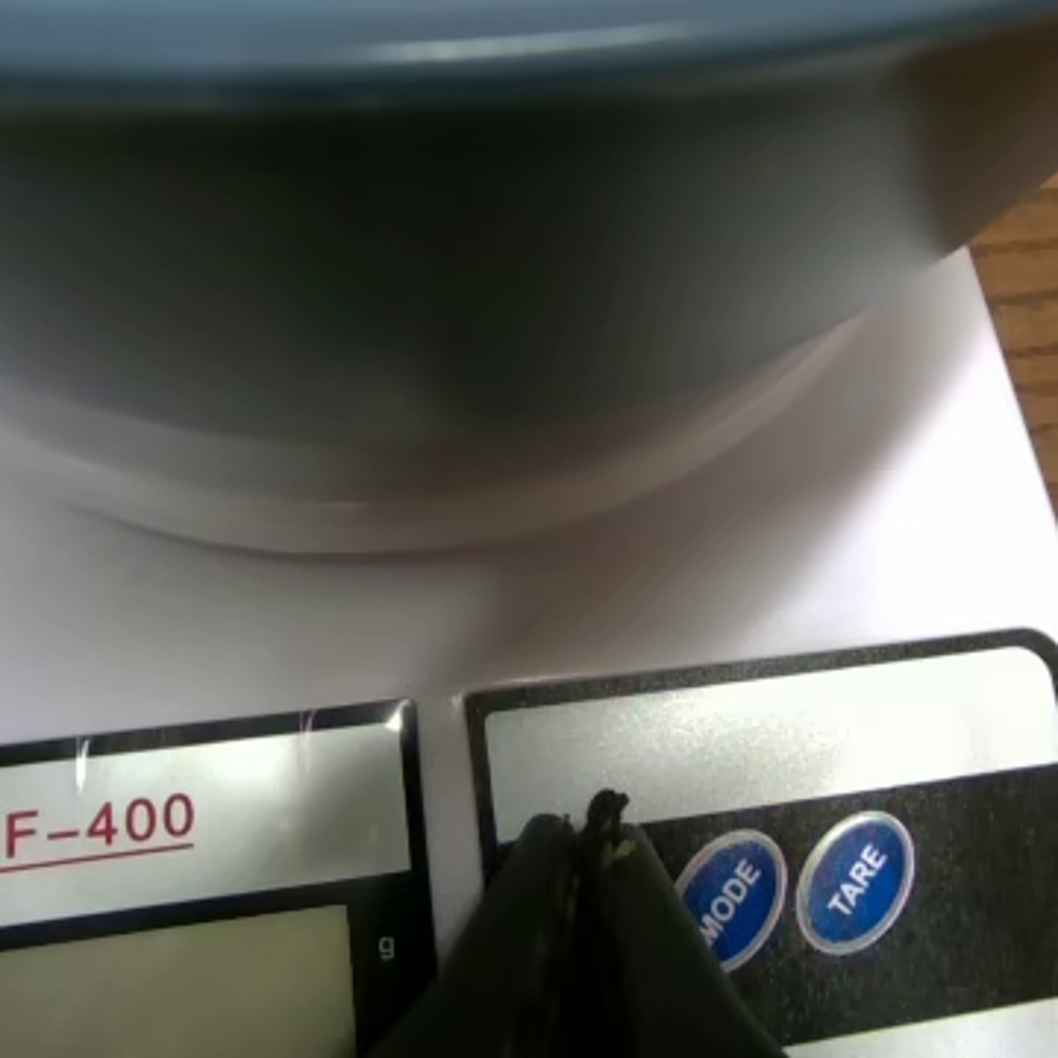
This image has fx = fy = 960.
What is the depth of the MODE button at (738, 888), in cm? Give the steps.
Physical span ≈ 1.1 cm
Endpoints: (712, 840), (766, 938)
Apparent span = √((766 - 712)² + (938 - 840)²) = 112 px
Depth = focal length · physical span / apparent span = 960 · 1.1 / 112 = 9.4 cm
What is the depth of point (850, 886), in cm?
10.1
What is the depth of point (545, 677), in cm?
10.3
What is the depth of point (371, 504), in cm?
10.5
